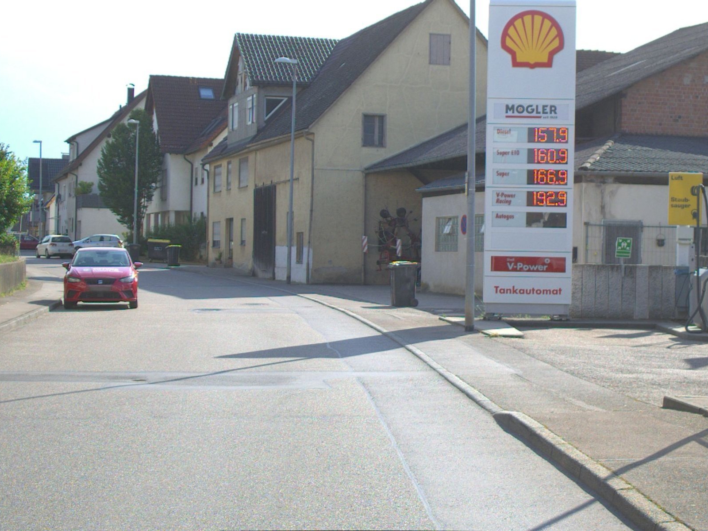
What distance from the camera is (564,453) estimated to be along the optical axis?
10.6m

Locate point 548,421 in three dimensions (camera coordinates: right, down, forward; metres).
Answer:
(1.61, 1.28, 12.58)

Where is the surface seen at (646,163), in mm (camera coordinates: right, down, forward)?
(7253, -2504, 37636)

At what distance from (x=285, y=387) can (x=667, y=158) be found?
24.0 metres

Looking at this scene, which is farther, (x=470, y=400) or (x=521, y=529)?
(x=470, y=400)

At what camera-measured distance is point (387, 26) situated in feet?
215

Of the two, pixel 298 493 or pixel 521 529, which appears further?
pixel 298 493

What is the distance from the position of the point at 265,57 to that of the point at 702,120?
26.5 metres

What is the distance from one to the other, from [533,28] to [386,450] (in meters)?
18.7

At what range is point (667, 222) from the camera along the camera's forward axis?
118 ft

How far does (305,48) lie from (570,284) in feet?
136

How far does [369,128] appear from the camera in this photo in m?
56.4

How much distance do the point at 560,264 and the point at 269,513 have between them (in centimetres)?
2106

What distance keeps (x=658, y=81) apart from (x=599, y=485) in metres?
37.1

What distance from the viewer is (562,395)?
15.5 metres

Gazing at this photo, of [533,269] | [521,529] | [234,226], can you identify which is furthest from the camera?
[234,226]

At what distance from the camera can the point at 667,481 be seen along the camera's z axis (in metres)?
9.20

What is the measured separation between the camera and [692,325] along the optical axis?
1139 inches

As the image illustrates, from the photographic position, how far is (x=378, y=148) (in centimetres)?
5656

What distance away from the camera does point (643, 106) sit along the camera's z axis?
149 feet

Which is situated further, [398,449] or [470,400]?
[470,400]

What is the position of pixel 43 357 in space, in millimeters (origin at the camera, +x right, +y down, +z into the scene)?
(-4383, 1290, 21363)

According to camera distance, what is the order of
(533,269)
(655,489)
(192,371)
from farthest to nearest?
(533,269), (192,371), (655,489)
